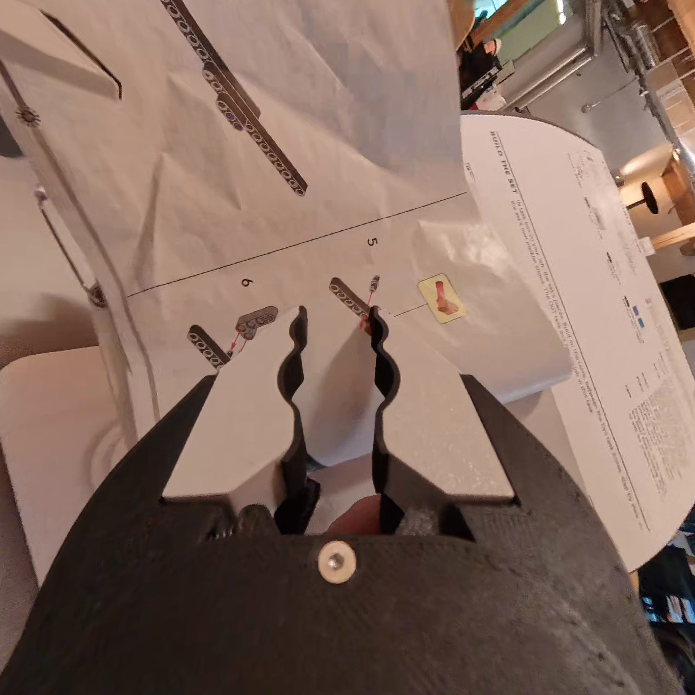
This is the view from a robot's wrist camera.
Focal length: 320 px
### How far from the camera would you say the spot at (223, 211) is? No need to be exact.
15 centimetres

### Which is more close to camera, the spot at (565, 313) or the spot at (99, 468)?
the spot at (565, 313)

### I need to know which of the spot at (179, 12) and the spot at (611, 352) is farther from the camera.
the spot at (611, 352)

